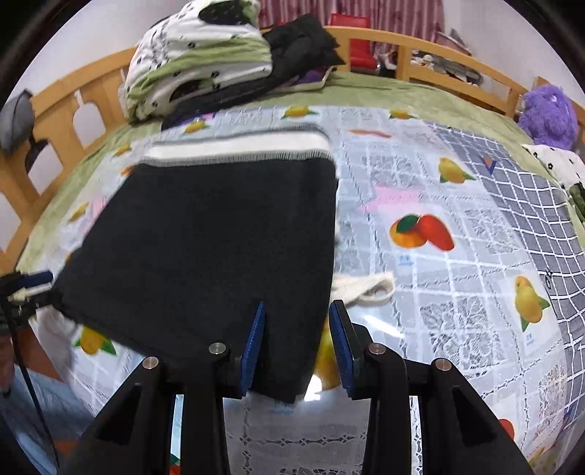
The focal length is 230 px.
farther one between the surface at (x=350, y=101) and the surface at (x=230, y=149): surface at (x=350, y=101)
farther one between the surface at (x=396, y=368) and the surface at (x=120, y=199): surface at (x=120, y=199)
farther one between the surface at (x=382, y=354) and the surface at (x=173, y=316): surface at (x=173, y=316)
